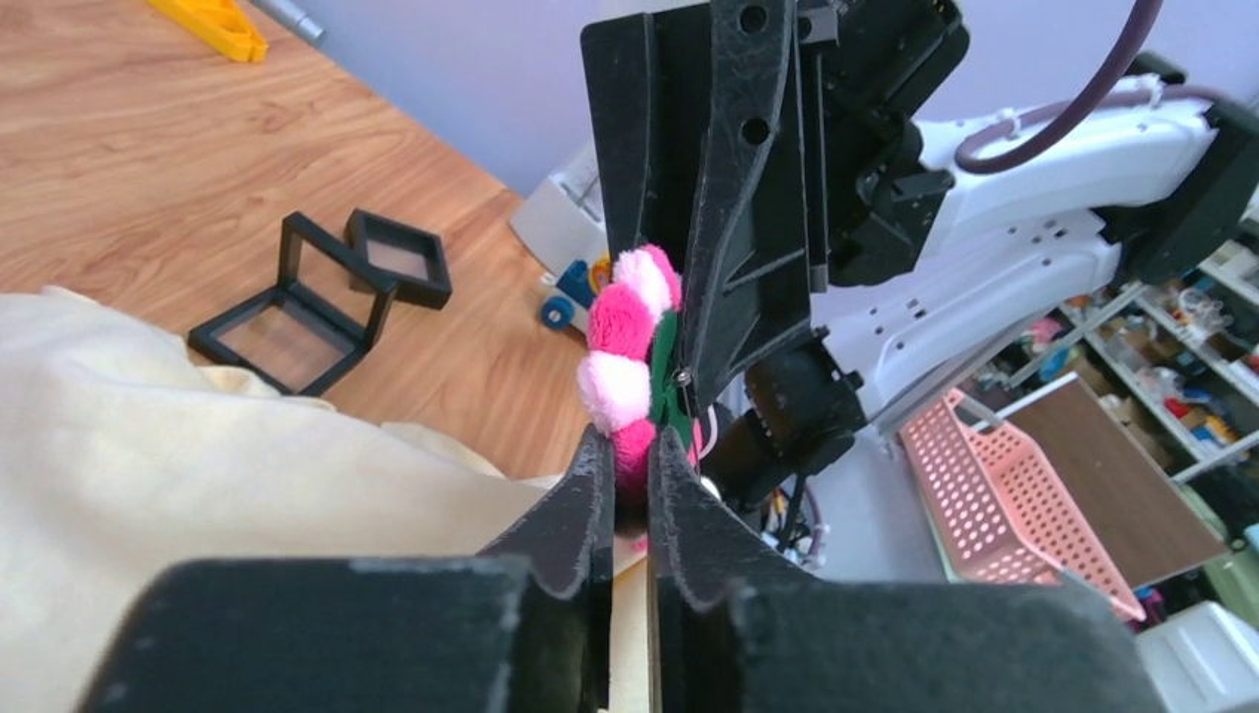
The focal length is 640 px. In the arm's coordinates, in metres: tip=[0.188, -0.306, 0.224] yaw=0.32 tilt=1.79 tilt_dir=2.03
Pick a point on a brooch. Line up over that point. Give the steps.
Brooch: pixel (624, 345)
Where the gripper would land: (635, 437)
Gap right in the image ≈ -0.017 m
Gap up in the image ≈ -0.005 m (measured parallel to the ground, though from here the point appears above the landing spot)
Image right, in the arm's axes = (cos(yaw), sin(yaw)) = (cos(0.32), sin(0.32)) = (0.949, 0.315)
Image up, in the arm's axes = (-sin(yaw), cos(yaw)) = (-0.315, 0.949)
Move = gap right × image right + gap up × image up = -0.017 × (0.949, 0.315) + (-0.005) × (-0.315, 0.949) = (-0.015, -0.010) m
Target = tip + move = (0.188, -0.306) + (-0.015, -0.010) = (0.173, -0.316) m
Distance to move = √((-0.015)² + (-0.010)²) = 0.018 m
Lined up before the move (within 0.02 m)? 0.018 < 0.02, so yes
